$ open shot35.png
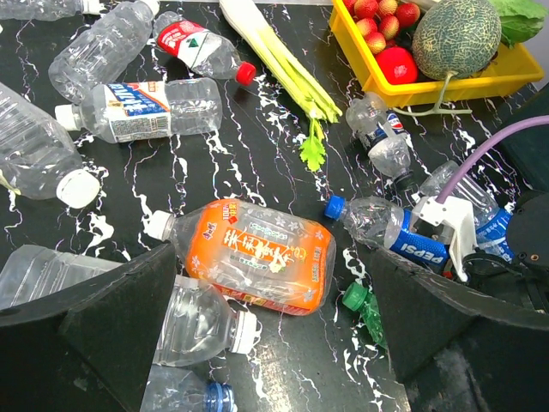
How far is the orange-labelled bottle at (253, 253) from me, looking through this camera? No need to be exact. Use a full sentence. The range from the camera to the orange-labelled bottle at (253, 253) is 13in.
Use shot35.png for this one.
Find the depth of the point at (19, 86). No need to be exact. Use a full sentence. The z-distance from the camera to the point at (19, 86) is 18in.
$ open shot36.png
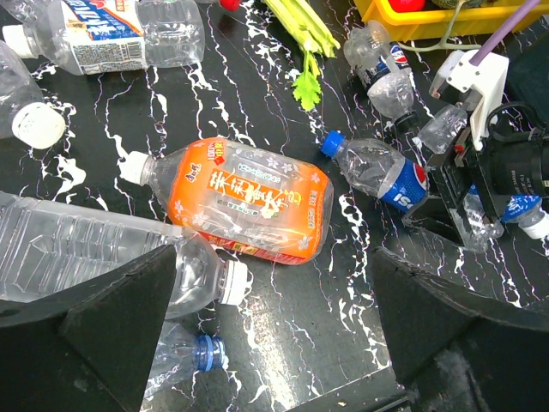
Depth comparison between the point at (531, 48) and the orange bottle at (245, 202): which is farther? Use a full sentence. Between the point at (531, 48) and the orange bottle at (245, 202), the more distant from the lens is the point at (531, 48).
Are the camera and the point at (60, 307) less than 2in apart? No
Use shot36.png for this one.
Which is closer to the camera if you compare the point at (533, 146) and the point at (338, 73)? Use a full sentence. Of the two, the point at (533, 146) and the point at (338, 73), the one nearest the camera is the point at (533, 146).
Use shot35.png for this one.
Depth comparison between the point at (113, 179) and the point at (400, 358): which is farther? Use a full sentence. Of the pair the point at (113, 179) and the point at (400, 358), the one farther out is the point at (113, 179).
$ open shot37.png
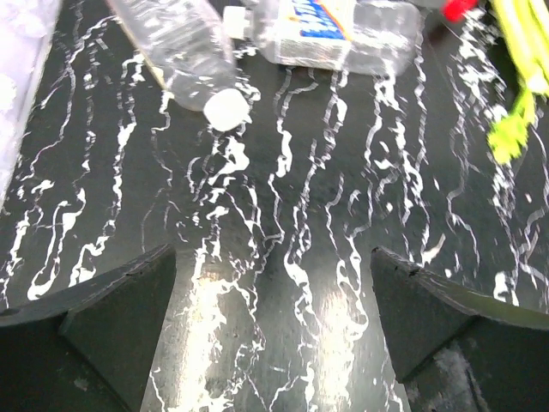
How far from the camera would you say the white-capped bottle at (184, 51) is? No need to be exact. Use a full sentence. The camera sees the white-capped bottle at (184, 51) at a depth of 12in.
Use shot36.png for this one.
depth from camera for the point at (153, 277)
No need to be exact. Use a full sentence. The point at (153, 277) appears at a camera distance of 5in.
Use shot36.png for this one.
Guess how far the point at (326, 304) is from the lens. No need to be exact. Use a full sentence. The camera's distance to the point at (326, 304) comes out to 15in.
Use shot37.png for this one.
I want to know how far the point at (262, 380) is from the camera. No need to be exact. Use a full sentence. The camera's distance to the point at (262, 380) comes out to 13in.
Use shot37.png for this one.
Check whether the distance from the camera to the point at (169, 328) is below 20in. Yes
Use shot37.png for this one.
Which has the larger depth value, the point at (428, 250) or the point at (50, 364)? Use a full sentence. As for the point at (428, 250) and the point at (50, 364), the farther away is the point at (428, 250).
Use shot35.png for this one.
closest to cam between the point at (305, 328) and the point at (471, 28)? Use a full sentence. Comparing the point at (305, 328) and the point at (471, 28), the smaller distance from the camera belongs to the point at (305, 328).
